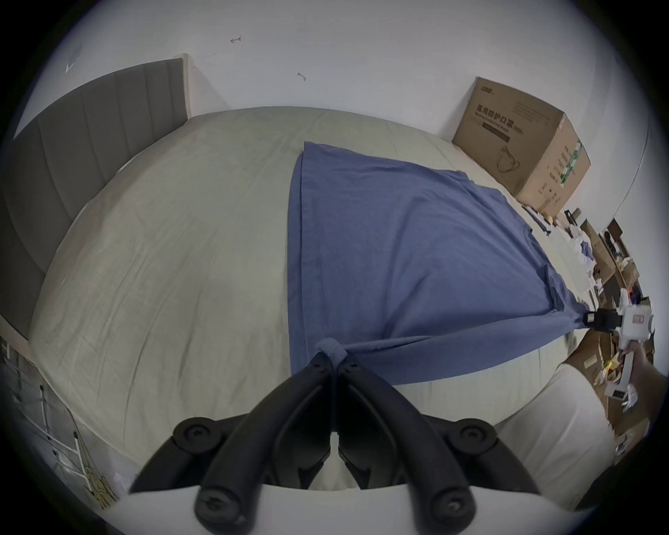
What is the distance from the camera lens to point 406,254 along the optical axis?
224 mm

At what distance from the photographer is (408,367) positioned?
0.143 meters

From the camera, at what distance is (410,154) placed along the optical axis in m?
0.491

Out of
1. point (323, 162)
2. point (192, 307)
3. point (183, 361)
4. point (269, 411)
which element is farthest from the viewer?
point (323, 162)

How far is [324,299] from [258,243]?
10.0 centimetres

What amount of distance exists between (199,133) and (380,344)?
74.8 cm

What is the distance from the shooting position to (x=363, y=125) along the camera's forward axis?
61.9 centimetres

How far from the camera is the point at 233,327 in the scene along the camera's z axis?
0.502 ft

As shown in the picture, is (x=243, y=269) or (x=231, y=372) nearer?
(x=231, y=372)

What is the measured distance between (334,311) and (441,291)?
12.0cm

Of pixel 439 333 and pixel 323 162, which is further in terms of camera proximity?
pixel 323 162

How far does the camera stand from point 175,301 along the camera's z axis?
154mm

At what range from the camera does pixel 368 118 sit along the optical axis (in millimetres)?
754

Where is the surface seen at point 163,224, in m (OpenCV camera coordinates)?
(-0.243, -0.062, 0.207)

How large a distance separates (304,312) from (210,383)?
0.103 m

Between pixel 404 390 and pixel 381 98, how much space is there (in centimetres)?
115.5

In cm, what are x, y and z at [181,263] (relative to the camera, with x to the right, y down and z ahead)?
(-17.2, -0.5, 17.9)

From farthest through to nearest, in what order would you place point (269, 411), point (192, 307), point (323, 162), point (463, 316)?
point (323, 162), point (463, 316), point (192, 307), point (269, 411)

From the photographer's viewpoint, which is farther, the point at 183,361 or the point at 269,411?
the point at 183,361

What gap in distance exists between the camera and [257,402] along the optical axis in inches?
4.76

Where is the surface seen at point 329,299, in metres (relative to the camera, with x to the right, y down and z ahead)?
(-0.005, 0.029, 0.180)

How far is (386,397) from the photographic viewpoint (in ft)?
0.208

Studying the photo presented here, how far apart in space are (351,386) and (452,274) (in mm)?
200
